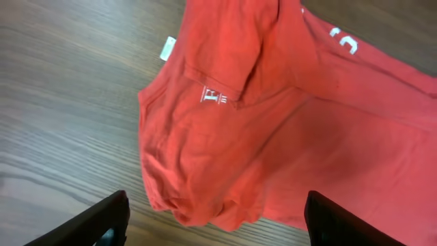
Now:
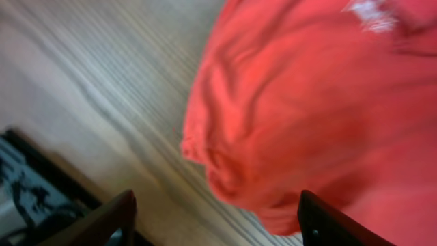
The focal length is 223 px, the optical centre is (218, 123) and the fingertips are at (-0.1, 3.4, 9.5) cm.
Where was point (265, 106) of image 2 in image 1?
[186, 162]
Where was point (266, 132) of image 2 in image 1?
[194, 174]
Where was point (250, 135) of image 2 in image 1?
[187, 180]
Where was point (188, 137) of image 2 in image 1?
[151, 198]
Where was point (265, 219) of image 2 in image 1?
[220, 224]
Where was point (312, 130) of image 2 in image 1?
[218, 162]
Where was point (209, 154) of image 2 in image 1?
[167, 202]
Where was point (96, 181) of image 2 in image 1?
out of view
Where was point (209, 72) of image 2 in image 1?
[146, 159]
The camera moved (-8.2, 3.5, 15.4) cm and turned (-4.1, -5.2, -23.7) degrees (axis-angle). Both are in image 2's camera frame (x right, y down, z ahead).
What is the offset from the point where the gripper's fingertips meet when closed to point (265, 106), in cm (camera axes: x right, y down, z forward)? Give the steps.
In image 1: (186, 162)
Lens distortion: small
Without the rotation = (186, 162) rotated by (4.1, 5.2, 23.7) degrees = (197, 134)
Parallax in x = 197 - 265 = -68 px
Pixels from centre = 197 - 218 = -21 px
Depth = (focal length * move right - pixels from centre * move ahead) / parallax = (223 * (-8.2) - (-21) * 15.4) / (-68) = (-1828.6 - (-323.4)) / (-68) = -1505.2 / (-68) = 22.1 cm
Right of the camera = (x - centre x) * depth / focal length = (265 - 218) * 22.1 / 223 = 4.7 cm
Down from the camera = (y - centre y) * depth / focal length = (106 - 123) * 22.1 / 223 = -1.7 cm
Offset = (right, down, depth) - fingertips = (4.7, -1.7, 22.1) - (-0.1, 3.4, 9.5) = (4.8, -5.1, 12.6) cm
Would closing now pinch that exact spot? no
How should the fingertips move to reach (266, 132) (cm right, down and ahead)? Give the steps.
In image 1: (194, 174)
Lens distortion: small
Without the rotation = (194, 174) rotated by (4.1, 5.2, 23.7) degrees = (199, 148)
Parallax in x = 199 - 266 = -67 px
Pixels from centre = 199 - 218 = -19 px
Depth = (focal length * move right - pixels from centre * move ahead) / parallax = (223 * (-8.2) - (-19) * 15.4) / (-67) = (-1828.6 - (-292.6)) / (-67) = -1536 / (-67) = 22.9 cm
Right of the camera = (x - centre x) * depth / focal length = (266 - 218) * 22.9 / 223 = 4.9 cm
Down from the camera = (y - centre y) * depth / focal length = (132 - 123) * 22.9 / 223 = 0.9 cm
Offset = (right, down, depth) - fingertips = (4.9, 0.9, 22.9) - (-0.1, 3.4, 9.5) = (5.0, -2.5, 13.4) cm
Would closing now pinch that exact spot? no
